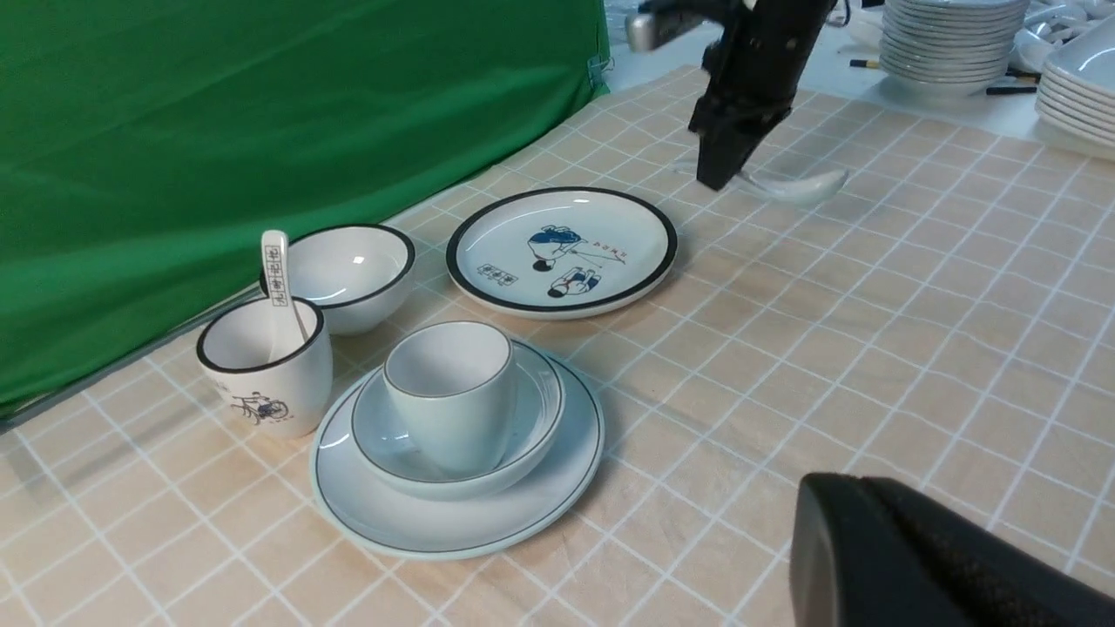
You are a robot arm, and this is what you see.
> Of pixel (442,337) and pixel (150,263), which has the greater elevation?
pixel (442,337)
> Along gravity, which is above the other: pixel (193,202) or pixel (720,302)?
pixel (193,202)
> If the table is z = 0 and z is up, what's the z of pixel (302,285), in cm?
3.2
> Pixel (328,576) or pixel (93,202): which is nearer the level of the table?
pixel (328,576)
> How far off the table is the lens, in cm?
36.8
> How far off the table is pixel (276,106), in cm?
12.8
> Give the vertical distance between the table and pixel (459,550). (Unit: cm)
1.8
